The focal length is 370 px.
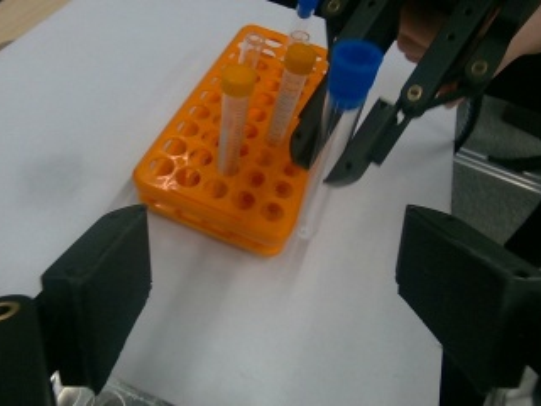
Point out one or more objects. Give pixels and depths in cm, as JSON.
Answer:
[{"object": "blue-capped tube", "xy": [354, 75], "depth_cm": 12.0}, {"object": "orange rack", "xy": [222, 181], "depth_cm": 27.5}]

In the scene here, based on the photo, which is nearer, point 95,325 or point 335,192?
point 95,325

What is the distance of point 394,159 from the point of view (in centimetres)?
38.8

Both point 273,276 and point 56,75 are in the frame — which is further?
point 56,75

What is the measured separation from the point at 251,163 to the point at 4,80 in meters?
0.283

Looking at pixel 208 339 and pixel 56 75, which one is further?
pixel 56 75

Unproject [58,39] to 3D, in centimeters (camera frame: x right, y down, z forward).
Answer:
(-24.5, -18.9, 40.4)

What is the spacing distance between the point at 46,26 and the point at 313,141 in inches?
16.65

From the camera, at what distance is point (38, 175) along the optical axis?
0.303 meters

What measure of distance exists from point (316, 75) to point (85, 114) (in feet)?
0.765

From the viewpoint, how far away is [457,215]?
1.260m

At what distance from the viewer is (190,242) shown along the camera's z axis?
11.60 inches

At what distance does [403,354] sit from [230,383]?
12.9 centimetres

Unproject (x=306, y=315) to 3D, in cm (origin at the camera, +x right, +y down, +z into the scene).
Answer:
(2.7, 8.5, 28.0)

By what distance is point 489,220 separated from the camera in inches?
50.06

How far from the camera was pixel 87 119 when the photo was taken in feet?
1.137

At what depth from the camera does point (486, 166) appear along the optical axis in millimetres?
1406

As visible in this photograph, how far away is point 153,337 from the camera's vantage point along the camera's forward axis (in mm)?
250
